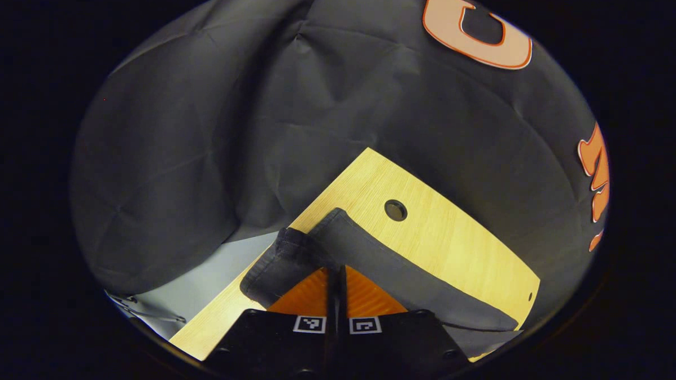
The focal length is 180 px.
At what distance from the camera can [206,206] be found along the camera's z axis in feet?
1.842

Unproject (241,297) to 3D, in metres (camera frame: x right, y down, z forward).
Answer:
(-0.146, 0.186, 0.198)

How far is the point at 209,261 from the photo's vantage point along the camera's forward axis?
0.819m

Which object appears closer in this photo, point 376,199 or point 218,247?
point 376,199

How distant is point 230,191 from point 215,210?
11.6 centimetres

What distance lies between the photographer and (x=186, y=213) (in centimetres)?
48.1

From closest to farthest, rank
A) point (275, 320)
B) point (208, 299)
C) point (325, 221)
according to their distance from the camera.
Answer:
1. point (275, 320)
2. point (325, 221)
3. point (208, 299)

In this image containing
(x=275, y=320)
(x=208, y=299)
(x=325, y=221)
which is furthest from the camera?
(x=208, y=299)

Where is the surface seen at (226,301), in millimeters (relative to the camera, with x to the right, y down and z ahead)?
(-172, 196, 186)

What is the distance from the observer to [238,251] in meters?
0.925

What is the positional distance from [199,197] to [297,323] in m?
0.644

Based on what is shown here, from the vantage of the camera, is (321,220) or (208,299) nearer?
(321,220)

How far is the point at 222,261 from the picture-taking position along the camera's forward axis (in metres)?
0.855

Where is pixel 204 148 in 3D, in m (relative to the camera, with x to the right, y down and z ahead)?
(-0.377, -0.134, 0.394)

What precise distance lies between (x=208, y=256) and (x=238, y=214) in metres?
0.418

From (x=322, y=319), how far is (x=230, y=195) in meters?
0.732

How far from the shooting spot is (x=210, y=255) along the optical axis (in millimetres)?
841

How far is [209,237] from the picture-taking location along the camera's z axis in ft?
2.321

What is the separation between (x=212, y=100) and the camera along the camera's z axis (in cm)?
30.3

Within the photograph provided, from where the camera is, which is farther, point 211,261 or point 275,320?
point 211,261

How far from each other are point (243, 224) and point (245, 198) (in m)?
0.255

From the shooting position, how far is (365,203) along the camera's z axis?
0.391 m

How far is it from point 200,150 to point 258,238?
79.4 cm
